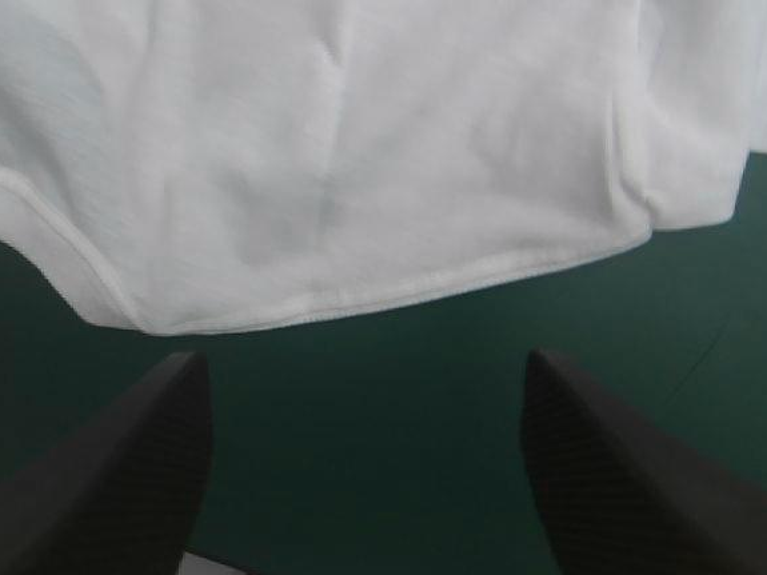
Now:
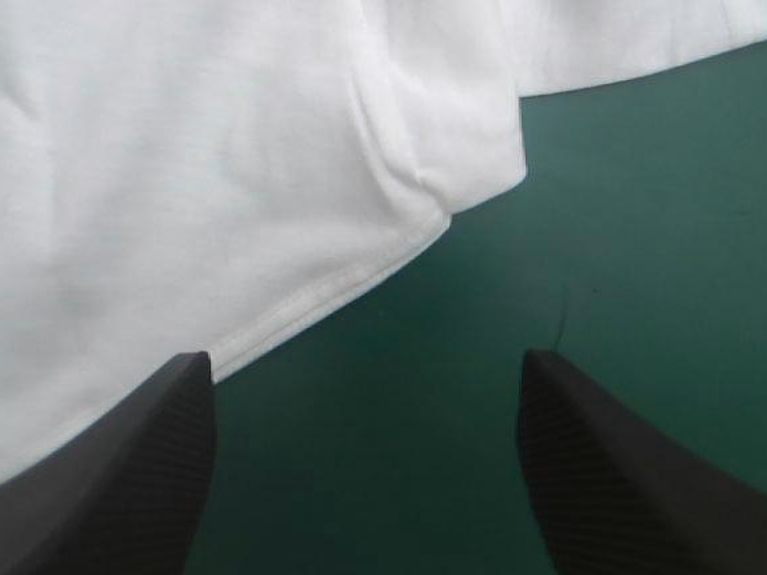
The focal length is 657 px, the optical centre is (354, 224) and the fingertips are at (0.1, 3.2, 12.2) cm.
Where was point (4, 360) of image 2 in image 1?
[264, 240]
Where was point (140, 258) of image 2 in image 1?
[386, 193]
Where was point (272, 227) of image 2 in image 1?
[498, 198]
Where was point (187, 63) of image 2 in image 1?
[472, 51]
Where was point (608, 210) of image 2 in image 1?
out of view
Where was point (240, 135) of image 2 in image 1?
[497, 119]
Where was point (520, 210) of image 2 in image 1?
[706, 243]
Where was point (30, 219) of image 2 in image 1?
[316, 141]
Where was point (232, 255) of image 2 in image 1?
[458, 211]
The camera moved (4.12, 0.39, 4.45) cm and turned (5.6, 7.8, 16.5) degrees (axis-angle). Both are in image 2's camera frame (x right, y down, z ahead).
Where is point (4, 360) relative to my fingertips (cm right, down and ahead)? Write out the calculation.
Match in image 1: (264, 240)
Lens distortion: small
Corrected for the turn = (264, 240) rotated by (-5.6, -7.8, -16.5) degrees = (189, 344)
Disparity in x = 189 - 4 = 185 px
Pixels from centre = 189 - 354 = -165 px
Depth = (focal length * move right - pixels from centre * move ahead) / disparity = (657 * 4.12 - (-165) * 4.45) / 185 = (2706.84 - (-734.25)) / 185 = 3441.09 / 185 = 18.6 cm
Right of the camera = (x - centre x) * depth / focal length = (4 - 354) * 18.6 / 657 = -9.9 cm
Down from the camera = (y - centre y) * depth / focal length = (360 - 224) * 18.6 / 657 = 3.9 cm
From the fingertips = (right, down, depth) - fingertips = (-9.9, 3.9, 18.6) - (0.1, 3.2, 12.2) = (-10.0, 0.7, 6.4) cm
Between the fingers? no
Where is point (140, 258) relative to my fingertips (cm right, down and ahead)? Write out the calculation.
Match in image 1: (386, 193)
Lens distortion: small
Corrected for the turn = (386, 193) rotated by (-5.6, -7.8, -16.5) degrees = (297, 261)
Disparity in x = 297 - 140 = 157 px
Pixels from centre = 297 - 354 = -57 px
Depth = (focal length * move right - pixels from centre * move ahead) / disparity = (657 * 4.12 - (-57) * 4.45) / 157 = (2706.84 - (-253.65)) / 157 = 2960.49 / 157 = 18.9 cm
Right of the camera = (x - centre x) * depth / focal length = (140 - 354) * 18.9 / 657 = -6.2 cm
Down from the camera = (y - centre y) * depth / focal length = (258 - 224) * 18.9 / 657 = 1.0 cm
From the fingertips = (right, down, depth) - fingertips = (-6.2, 1.0, 18.9) - (0.1, 3.2, 12.2) = (-6.3, -2.2, 6.7) cm
Between the fingers? no
